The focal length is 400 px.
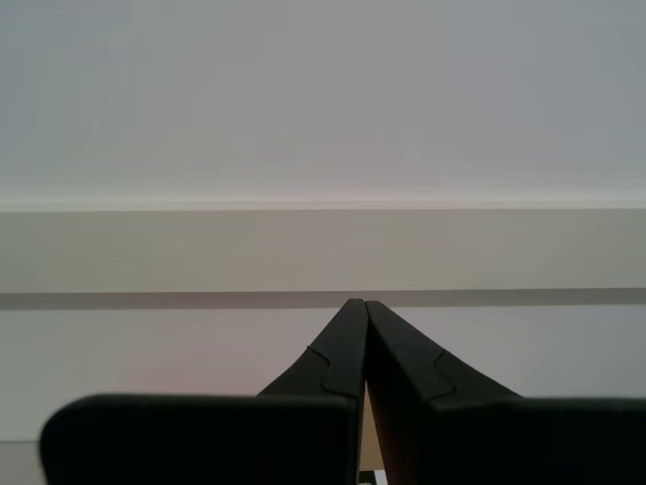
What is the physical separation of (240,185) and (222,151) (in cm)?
4.1

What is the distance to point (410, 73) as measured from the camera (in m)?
0.388

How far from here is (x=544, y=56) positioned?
379 millimetres

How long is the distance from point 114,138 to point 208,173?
0.338 feet

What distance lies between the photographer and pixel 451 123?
16.06 inches

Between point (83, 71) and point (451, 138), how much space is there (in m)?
0.378

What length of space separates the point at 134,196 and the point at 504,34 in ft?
1.361

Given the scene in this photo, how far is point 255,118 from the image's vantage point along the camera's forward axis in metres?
0.408

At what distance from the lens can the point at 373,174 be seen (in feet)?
1.415

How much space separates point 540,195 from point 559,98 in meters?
0.102

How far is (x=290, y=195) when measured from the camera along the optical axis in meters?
0.443

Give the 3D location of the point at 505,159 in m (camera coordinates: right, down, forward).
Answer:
(0.194, -0.088, 0.422)

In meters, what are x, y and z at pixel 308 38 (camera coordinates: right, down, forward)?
(-0.013, -0.193, 0.376)

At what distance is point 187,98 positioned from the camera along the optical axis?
0.401 metres

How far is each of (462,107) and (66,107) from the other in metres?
0.406

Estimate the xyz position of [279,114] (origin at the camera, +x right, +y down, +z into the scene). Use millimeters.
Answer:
(-44, -130, 406)

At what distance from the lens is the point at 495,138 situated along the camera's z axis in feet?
1.355

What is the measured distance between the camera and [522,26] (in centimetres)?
36.9
